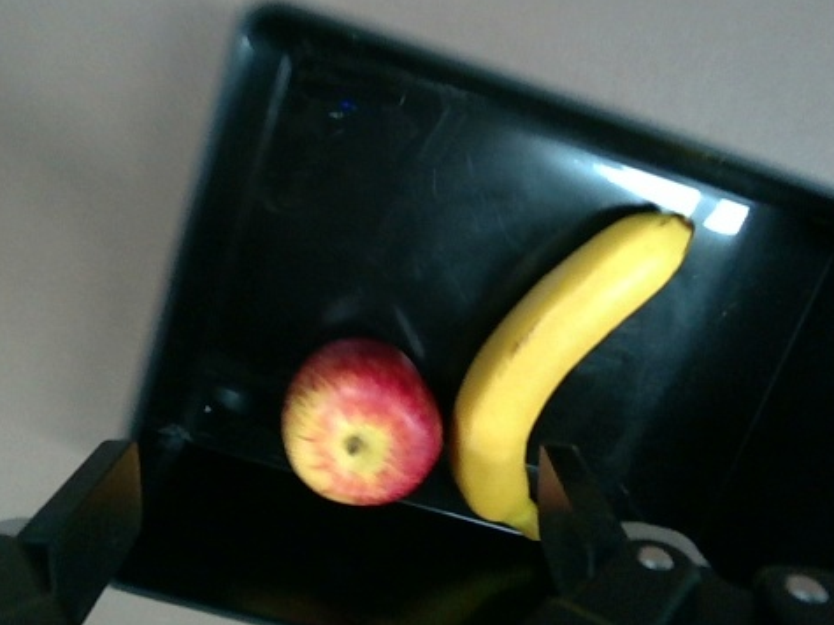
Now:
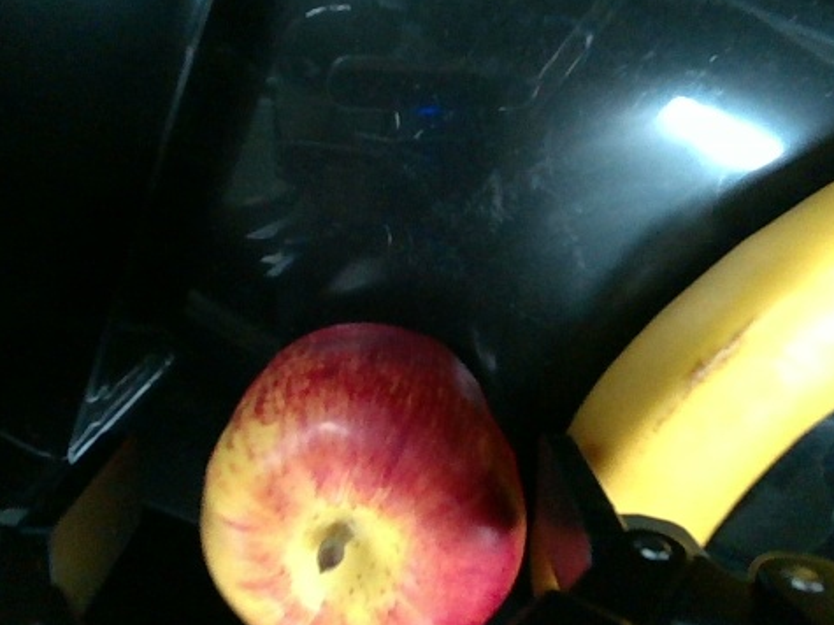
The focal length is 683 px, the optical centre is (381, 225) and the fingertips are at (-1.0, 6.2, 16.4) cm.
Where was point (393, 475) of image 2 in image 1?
[379, 408]
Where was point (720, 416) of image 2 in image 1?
[527, 368]
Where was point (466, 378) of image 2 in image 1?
[407, 361]
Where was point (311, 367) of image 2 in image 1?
[333, 363]
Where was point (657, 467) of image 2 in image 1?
[501, 396]
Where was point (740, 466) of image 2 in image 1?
[538, 391]
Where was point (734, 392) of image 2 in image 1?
[532, 356]
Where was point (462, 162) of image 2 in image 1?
[396, 249]
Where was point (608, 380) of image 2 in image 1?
[478, 357]
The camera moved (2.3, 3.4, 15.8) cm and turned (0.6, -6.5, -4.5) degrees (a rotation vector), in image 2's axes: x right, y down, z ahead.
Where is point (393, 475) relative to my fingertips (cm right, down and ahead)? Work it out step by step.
Match in image 1: (379, 408)
Lens distortion: small
Without the rotation = (379, 408) rotated by (-0.6, 6.5, 4.5) degrees = (442, 419)
Disparity in y = 419 - 475 = -56 px
Pixels from centre = 419 - 225 = 194 px
Depth = (focal length · move down - pixels from centre · move ahead) / disparity = (683 · 3.4 - 194 · 15.8) / (-56) = (2322.2 - 3065.2) / (-56) = -743 / (-56) = 13.3 cm
Right of the camera = (x - centre x) · depth / focal length = (393 - 381) · 13.3 / 683 = 0.2 cm
Down from the camera = (y - centre y) · depth / focal length = (475 - 225) · 13.3 / 683 = 4.9 cm
From the fingertips = (right, down, depth) - fingertips = (0.2, 4.9, 13.3) - (-1.0, 6.2, 16.4) = (1.2, -1.3, -3.1) cm
Between the fingers? maybe
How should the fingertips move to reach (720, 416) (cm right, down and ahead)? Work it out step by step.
Match in image 1: (527, 368)
Lens distortion: small
Without the rotation = (527, 368) rotated by (-0.6, 6.5, 4.5) degrees = (598, 394)
Disparity in x = 598 - 720 = -122 px
Pixels from centre = 598 - 381 = 217 px
Depth = (focal length · move right - pixels from centre · move ahead) / disparity = (683 · 2.3 - 217 · 15.8) / (-122) = (1570.9 - 3428.6) / (-122) = -1857.7 / (-122) = 15.2 cm
Right of the camera = (x - centre x) · depth / focal length = (720 - 381) · 15.2 / 683 = 7.5 cm
Down from the camera = (y - centre y) · depth / focal length = (416 - 225) · 15.2 / 683 = 4.3 cm
From the fingertips = (right, down, depth) - fingertips = (7.5, 4.3, 15.2) - (-1.0, 6.2, 16.4) = (8.5, -1.9, -1.2) cm
Between the fingers? no
